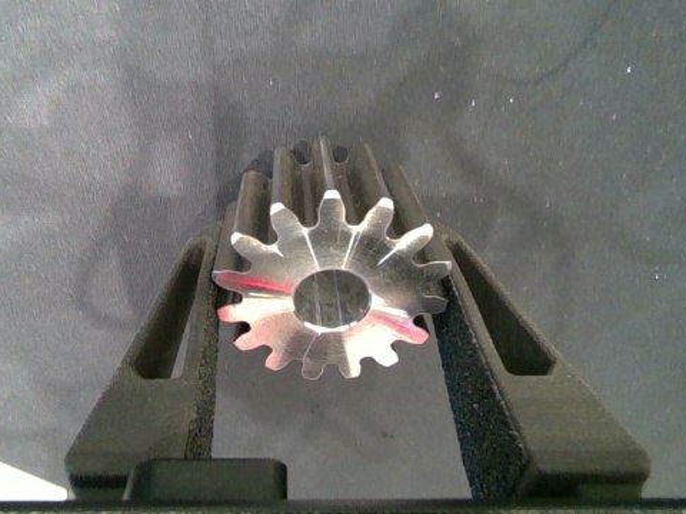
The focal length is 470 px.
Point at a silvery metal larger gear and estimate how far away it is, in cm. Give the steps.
Position in the image: (333, 287)
Endpoints: (248, 171), (392, 363)
Span in the image = √((392 − 248)² + (363 − 171)²) = 240 px
True span ≈ 5.6 cm
Distance = focal length × true span / span in the image = 470 × 5.6 / 240 = 11.0 cm
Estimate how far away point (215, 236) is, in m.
0.115
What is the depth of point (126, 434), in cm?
6.6
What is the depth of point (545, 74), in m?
0.110
